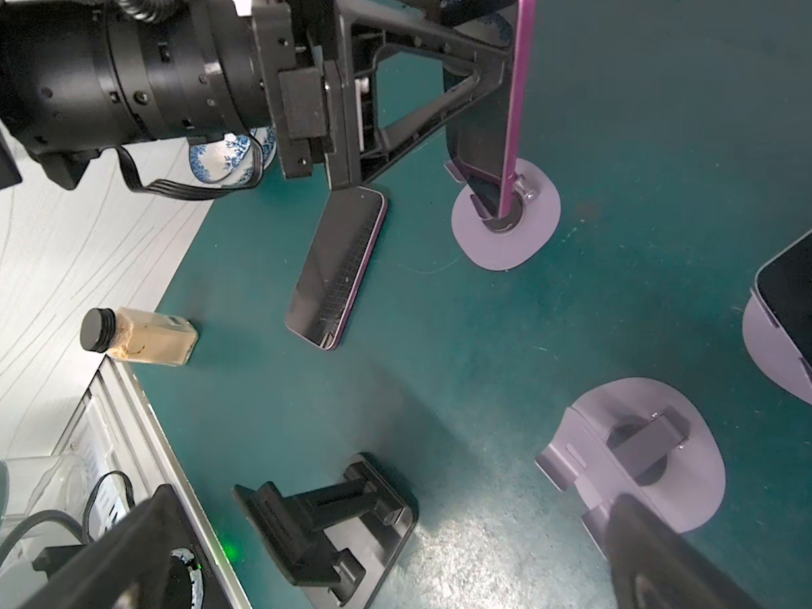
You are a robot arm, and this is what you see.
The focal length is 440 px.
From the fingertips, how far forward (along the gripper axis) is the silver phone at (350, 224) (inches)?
13.6 in in the pointing direction.
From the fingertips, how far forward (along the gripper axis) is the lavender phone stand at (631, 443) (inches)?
4.6 in in the pointing direction.
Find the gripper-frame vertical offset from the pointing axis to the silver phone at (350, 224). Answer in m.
The up/down move of the end effector in its own frame that lines it up with the silver phone at (350, 224) is 0.067 m down.
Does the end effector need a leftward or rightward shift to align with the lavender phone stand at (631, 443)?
Right, judging by the image.
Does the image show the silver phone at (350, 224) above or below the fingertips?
In the image, the silver phone at (350, 224) is above the fingertips.
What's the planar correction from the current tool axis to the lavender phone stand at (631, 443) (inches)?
Move the gripper 5.3 in to the right and 3.9 in down.
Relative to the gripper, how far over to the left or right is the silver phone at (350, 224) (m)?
My estimate is 0.033 m to the left.
